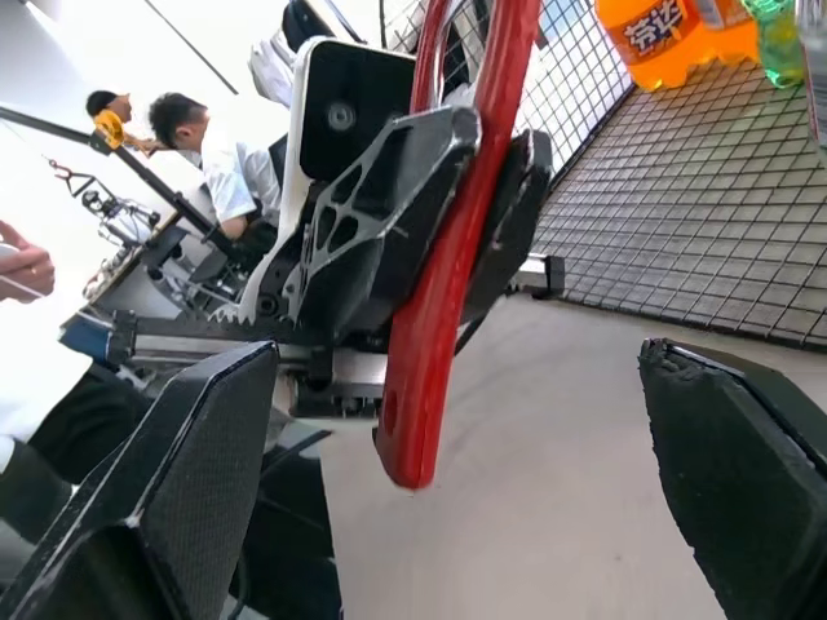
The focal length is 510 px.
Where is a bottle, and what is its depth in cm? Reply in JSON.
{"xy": [655, 35], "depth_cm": 34.4}
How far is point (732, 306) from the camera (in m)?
0.22
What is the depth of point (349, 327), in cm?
10.8
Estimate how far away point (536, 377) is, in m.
0.28
